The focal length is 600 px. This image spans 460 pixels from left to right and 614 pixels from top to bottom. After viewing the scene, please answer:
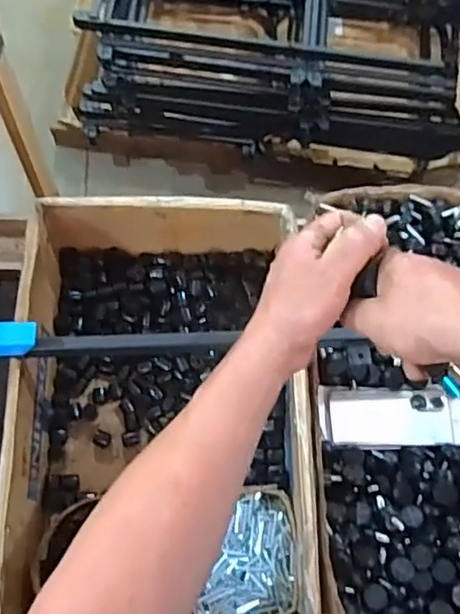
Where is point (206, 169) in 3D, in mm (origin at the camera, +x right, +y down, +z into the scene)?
(-72, -418, 1848)

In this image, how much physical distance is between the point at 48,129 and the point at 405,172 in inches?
40.60

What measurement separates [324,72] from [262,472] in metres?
0.991

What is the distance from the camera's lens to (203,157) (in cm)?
182.0

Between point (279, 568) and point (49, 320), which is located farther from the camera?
point (49, 320)

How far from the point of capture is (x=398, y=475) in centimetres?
75.7

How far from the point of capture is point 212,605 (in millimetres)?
686

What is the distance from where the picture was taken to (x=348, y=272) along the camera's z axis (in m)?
0.456

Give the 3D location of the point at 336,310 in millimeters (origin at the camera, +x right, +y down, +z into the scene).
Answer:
(81, 3, 463)

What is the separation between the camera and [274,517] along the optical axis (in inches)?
29.05

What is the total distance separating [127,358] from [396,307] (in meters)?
0.483

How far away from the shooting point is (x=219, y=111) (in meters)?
1.665

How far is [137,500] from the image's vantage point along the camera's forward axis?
39.9 centimetres

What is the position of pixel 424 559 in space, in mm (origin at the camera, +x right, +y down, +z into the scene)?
(230, 302, 712)

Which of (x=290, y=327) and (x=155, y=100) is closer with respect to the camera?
(x=290, y=327)

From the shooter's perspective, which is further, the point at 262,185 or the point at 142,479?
the point at 262,185

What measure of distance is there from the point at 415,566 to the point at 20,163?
3.767ft

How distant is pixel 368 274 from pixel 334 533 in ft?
1.196

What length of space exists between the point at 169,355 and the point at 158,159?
45.50 inches

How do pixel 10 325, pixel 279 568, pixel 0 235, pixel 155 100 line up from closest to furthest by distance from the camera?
1. pixel 10 325
2. pixel 279 568
3. pixel 0 235
4. pixel 155 100

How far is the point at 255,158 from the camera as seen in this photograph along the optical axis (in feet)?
5.761

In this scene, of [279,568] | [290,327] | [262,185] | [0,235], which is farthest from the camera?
[262,185]

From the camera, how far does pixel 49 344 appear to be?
0.650 metres
